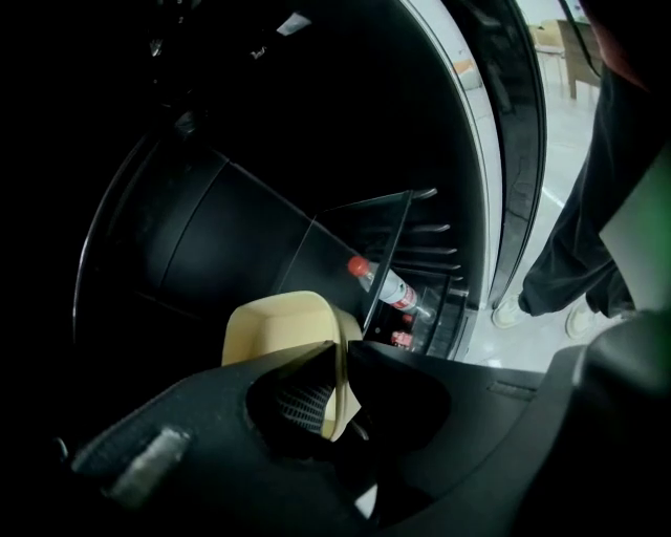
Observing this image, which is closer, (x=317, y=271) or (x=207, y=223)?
(x=207, y=223)

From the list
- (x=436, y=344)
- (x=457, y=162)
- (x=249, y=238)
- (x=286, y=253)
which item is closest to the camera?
(x=457, y=162)

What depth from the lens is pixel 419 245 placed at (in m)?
0.28

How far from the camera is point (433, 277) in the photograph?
387mm

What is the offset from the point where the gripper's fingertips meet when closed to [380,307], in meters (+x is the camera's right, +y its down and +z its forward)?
(0.141, 0.094, 0.425)

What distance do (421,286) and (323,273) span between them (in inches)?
12.76

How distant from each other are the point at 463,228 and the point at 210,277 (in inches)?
16.11

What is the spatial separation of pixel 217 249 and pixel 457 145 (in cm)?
35.1

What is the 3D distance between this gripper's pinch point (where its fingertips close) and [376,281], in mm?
62

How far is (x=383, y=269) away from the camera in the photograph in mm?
149

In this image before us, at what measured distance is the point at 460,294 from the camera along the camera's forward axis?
0.41m

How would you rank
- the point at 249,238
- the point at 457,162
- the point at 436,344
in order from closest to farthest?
the point at 457,162, the point at 249,238, the point at 436,344

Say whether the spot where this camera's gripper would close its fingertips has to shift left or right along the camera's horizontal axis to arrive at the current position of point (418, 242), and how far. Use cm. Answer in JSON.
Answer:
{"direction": "right", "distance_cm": 14.3}

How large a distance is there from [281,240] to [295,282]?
0.307 ft

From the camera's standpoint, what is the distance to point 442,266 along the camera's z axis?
315mm

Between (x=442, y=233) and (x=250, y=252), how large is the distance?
13.12 inches

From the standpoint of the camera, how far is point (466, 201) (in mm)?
144

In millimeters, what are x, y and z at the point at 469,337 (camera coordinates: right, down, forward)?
(518, 281, 486)

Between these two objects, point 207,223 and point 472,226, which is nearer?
point 472,226

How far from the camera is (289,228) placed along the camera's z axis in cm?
31.9

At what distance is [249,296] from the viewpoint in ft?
0.92

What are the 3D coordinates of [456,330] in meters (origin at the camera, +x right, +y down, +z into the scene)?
(0.360, 0.197, 0.393)

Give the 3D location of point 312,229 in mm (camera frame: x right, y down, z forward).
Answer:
(-55, -83, 350)

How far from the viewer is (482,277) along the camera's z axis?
278 mm

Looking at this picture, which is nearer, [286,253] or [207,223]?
[207,223]

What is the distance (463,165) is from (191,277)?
1.308ft

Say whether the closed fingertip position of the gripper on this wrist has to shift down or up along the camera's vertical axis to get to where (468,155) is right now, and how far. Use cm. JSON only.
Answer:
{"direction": "up", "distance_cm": 15.0}
